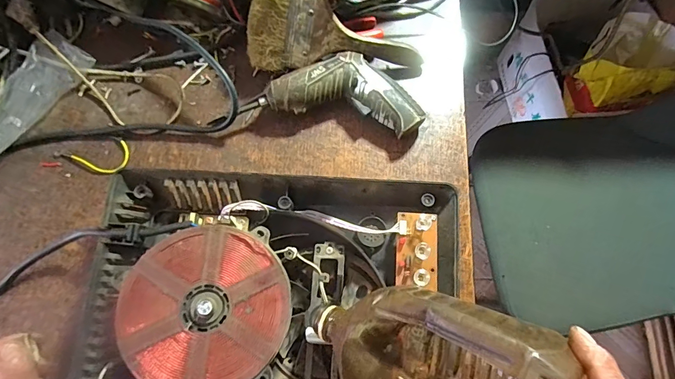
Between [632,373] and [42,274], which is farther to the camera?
[632,373]

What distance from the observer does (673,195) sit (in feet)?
2.539

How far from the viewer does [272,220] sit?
0.400 m

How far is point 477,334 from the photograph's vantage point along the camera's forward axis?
0.223 metres

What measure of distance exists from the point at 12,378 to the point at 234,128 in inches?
12.22

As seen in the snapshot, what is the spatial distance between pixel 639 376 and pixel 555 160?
784 mm

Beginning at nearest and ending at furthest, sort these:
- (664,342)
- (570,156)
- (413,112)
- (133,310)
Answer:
(133,310) < (413,112) < (570,156) < (664,342)

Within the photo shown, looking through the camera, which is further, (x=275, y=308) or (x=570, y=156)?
(x=570, y=156)

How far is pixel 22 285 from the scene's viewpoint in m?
0.422

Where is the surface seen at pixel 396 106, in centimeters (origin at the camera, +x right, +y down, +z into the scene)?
(6.6, -9.2, 41.5)

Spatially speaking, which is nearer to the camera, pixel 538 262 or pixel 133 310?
pixel 133 310

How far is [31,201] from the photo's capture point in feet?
1.466

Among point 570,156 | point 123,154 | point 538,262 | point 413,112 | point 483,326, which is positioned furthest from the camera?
point 570,156

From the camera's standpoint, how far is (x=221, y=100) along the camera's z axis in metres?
0.474

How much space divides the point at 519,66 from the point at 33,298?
4.181 ft

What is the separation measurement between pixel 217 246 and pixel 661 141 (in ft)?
3.189

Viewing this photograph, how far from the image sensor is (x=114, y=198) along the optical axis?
0.394 meters

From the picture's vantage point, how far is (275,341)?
0.354m

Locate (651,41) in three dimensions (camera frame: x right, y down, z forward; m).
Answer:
(0.731, -0.345, 0.849)

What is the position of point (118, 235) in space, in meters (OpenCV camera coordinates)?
(-0.217, 0.045, 0.386)

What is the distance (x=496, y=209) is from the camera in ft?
2.512

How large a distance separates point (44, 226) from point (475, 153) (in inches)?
29.65

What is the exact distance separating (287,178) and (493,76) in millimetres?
1170
